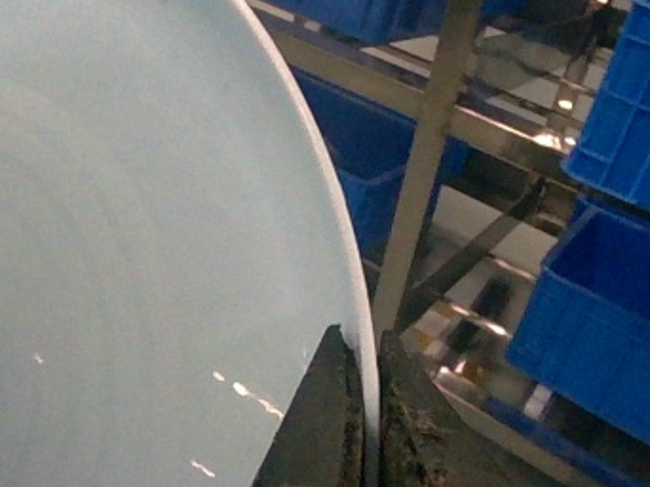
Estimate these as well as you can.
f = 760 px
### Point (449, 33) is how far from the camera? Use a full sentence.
Point (449, 33) lies at roughly 0.819 metres from the camera.

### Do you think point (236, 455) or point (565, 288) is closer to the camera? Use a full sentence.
In the comparison between point (236, 455) and point (565, 288), the closer to the camera is point (236, 455).

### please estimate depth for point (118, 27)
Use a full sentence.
The camera sees point (118, 27) at a depth of 0.120 metres.

